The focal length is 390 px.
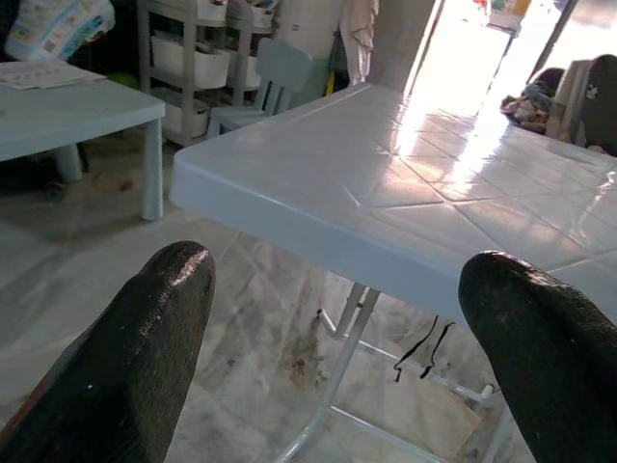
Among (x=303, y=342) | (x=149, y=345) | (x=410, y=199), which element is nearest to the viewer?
(x=149, y=345)

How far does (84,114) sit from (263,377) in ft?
2.799

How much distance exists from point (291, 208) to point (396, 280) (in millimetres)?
94

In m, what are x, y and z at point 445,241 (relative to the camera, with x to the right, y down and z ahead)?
(0.106, 0.007, 0.311)

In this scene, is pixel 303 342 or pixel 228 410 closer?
pixel 228 410

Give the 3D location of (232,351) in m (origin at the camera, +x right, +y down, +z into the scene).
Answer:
(-0.214, 0.323, 1.062)

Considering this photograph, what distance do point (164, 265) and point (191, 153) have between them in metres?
0.269

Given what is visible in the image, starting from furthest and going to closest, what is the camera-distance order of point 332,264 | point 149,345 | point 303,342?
point 303,342
point 332,264
point 149,345

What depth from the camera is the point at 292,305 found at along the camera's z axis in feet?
4.093

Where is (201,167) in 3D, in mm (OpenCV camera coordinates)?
(-88, -52, 315)

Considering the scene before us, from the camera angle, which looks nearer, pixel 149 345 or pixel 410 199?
pixel 149 345

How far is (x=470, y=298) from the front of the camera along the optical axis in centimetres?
9.8

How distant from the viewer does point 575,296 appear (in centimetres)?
7.3

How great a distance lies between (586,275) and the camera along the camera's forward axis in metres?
0.321

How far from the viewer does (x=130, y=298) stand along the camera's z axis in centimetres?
7.2

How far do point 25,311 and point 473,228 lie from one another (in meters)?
1.146

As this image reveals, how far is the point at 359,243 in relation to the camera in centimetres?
28.5

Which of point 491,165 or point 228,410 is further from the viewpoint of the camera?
point 228,410

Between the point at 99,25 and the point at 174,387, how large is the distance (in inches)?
71.19

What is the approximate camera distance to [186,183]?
31.6 centimetres

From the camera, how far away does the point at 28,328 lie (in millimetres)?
986

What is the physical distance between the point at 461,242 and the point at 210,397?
2.704 feet

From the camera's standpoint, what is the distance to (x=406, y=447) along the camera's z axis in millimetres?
815
